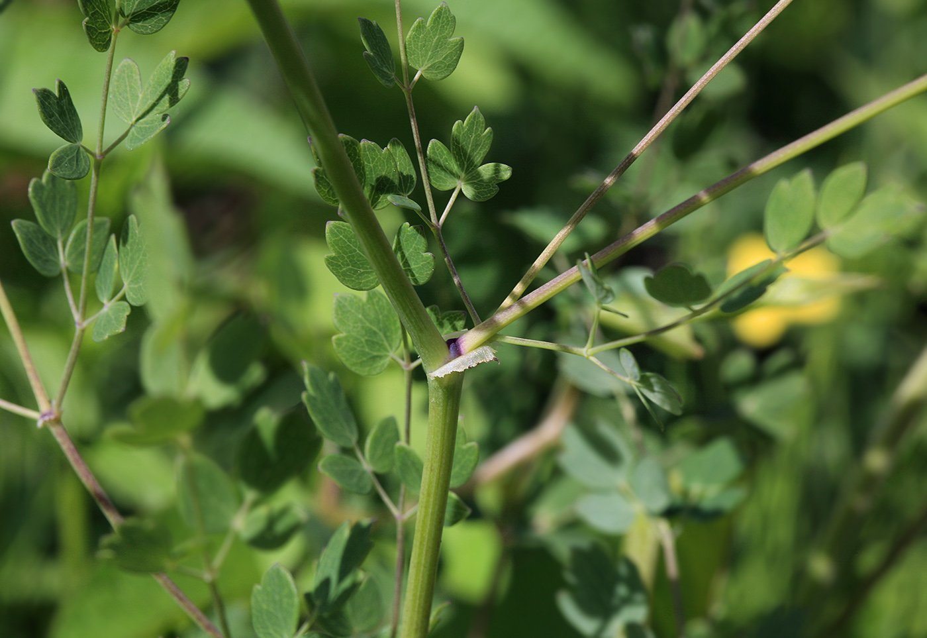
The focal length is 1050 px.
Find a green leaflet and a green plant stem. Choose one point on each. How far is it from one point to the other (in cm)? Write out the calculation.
Green leaflet: at (466, 160), depth ≈ 23.0 cm
Green plant stem: at (88, 243), depth ≈ 23.5 cm
Gap in the image plane ≈ 8.7 cm
Depth gap = 23.5 - 23.0 = 0.5 cm
Total distance = √(gap in the image plane² + depth gap²) = √(8.7² + 0.5²) = 8.7 cm
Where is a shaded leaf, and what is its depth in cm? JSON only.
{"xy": [340, 566], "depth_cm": 24.9}
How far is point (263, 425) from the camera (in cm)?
28.3
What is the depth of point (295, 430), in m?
0.280
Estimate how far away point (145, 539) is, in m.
0.249
